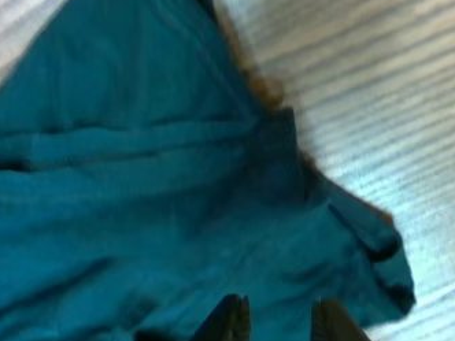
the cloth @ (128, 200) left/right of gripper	left
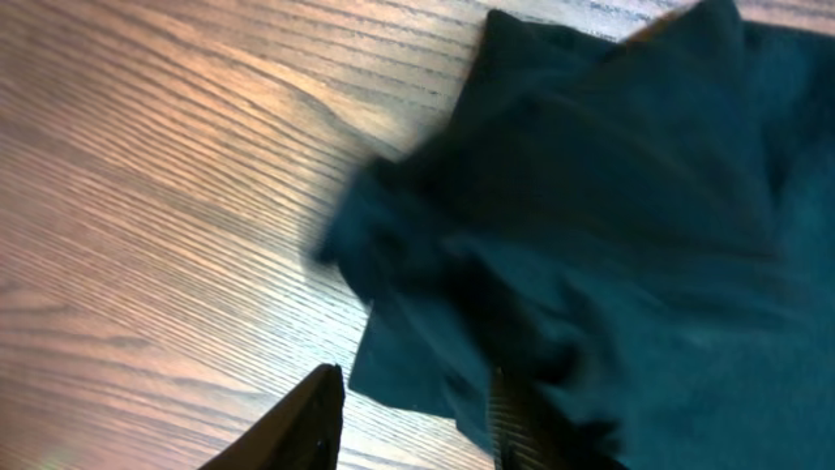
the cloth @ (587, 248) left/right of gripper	right
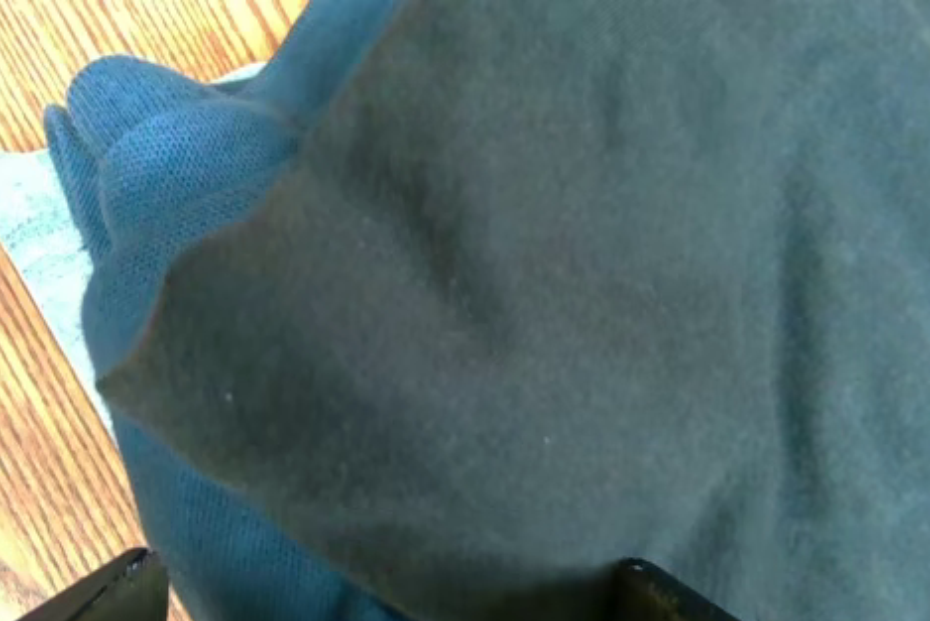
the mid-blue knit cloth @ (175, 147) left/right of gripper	left
